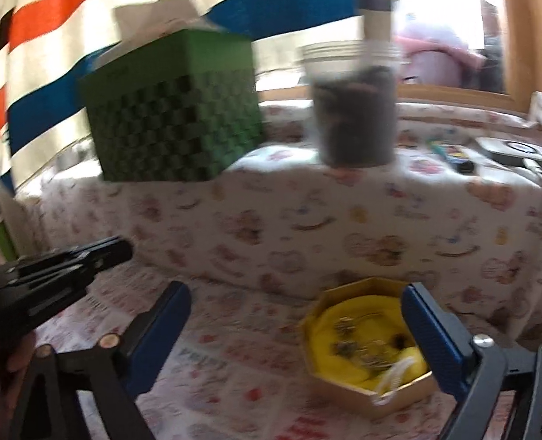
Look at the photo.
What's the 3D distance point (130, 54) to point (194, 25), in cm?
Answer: 6.5
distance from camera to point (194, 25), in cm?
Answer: 17.6
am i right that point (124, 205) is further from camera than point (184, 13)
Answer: yes
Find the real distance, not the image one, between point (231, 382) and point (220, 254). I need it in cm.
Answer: 14.2
